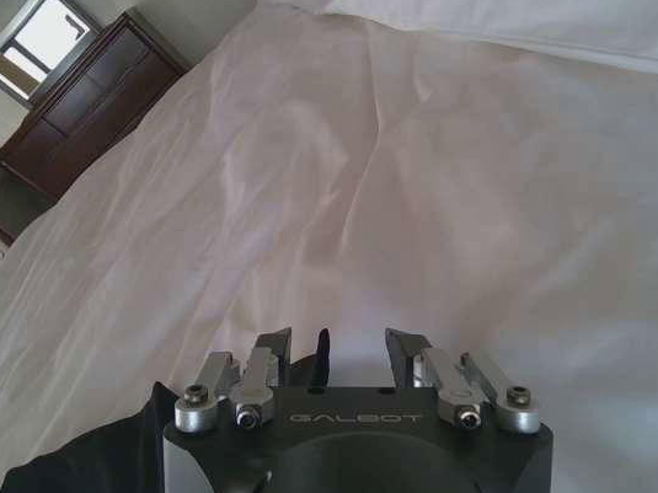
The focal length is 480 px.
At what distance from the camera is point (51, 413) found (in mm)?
471

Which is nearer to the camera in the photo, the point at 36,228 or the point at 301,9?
the point at 301,9

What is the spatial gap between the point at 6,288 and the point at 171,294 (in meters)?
0.859

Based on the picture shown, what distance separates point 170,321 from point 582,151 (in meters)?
0.371

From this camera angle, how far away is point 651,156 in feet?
0.682

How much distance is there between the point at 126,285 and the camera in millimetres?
541

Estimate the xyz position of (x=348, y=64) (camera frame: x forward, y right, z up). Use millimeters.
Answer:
(549, 23, 210)

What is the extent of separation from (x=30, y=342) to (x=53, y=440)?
11.45 inches

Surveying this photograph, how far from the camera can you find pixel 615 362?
0.541 feet

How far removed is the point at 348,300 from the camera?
0.883 ft

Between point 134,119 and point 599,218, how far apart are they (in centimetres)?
293.2

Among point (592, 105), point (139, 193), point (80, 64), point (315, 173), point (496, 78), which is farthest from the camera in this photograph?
point (80, 64)

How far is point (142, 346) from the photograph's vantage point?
45.2cm

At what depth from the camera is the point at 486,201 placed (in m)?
0.242

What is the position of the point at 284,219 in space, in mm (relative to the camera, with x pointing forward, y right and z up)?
(412, -38, 23)

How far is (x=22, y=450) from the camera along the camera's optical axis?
0.462 meters

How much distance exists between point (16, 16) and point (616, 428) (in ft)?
11.636

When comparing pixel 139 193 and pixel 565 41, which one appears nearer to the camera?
pixel 565 41

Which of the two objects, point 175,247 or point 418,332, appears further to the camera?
point 175,247

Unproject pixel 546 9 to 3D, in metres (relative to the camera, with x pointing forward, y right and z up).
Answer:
(0.288, 0.131, 0.144)

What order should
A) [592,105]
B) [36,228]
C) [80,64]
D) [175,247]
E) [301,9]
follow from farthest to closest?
[80,64] → [36,228] → [301,9] → [175,247] → [592,105]

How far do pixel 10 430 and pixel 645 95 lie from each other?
24.72 inches

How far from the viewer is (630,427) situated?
0.501ft
